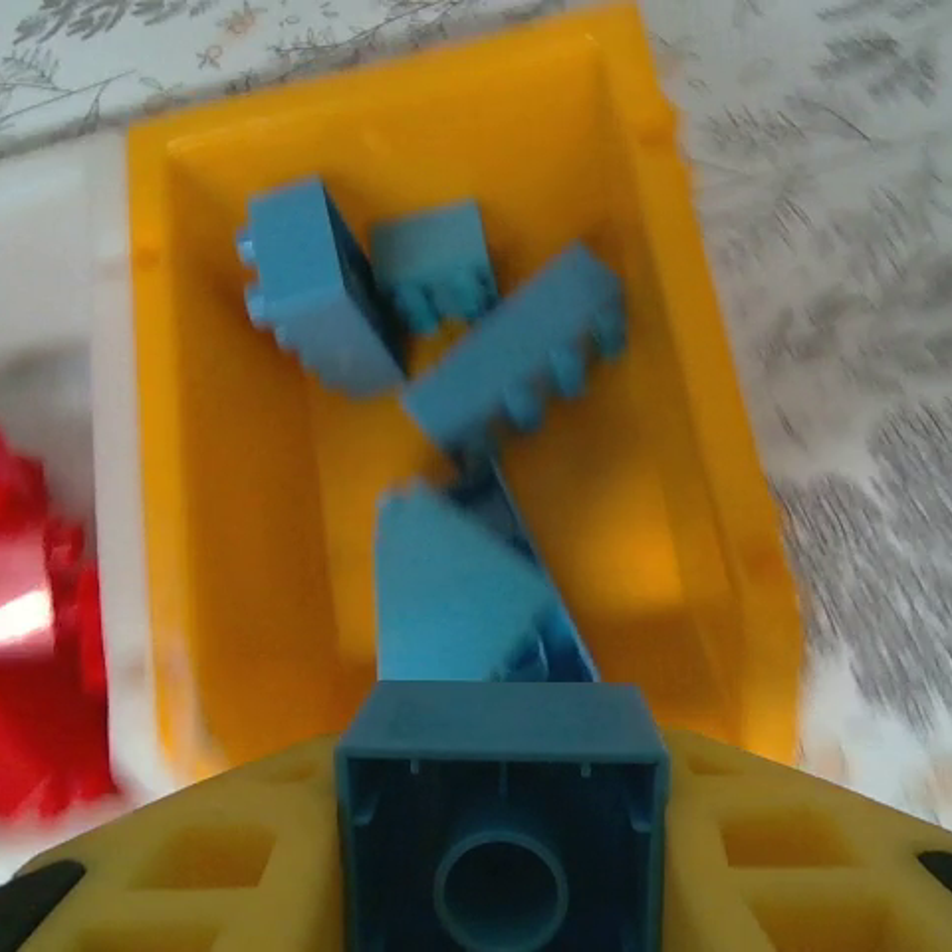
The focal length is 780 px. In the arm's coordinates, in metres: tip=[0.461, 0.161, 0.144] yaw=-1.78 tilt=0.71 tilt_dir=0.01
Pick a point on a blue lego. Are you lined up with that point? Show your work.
Blue lego: at (502, 804)
Spot straight below the gripper: (497, 770)
Error right in the image ≈ 0.006 m
Error up in the image ≈ 0.000 m
Image right, in the arm's axes = (cos(yaw), sin(yaw)) = (cos(-1.78), sin(-1.78)) = (-0.208, -0.978)
Image up, in the arm's axes = (-sin(yaw), cos(yaw)) = (0.978, -0.208)
Move = error right × image right + error up × image up = 0.006 × (-0.208, -0.978) + 0.000 × (0.978, -0.208) = (-0.001, -0.006) m
Target = tip + move = (0.461, 0.161) + (-0.001, -0.006) = (0.460, 0.155) m
Length of the move = √((-0.001)² + (-0.006)²) = 0.006 m
Lined up (within 0.02 m)? 0.006 < 0.02, so yes
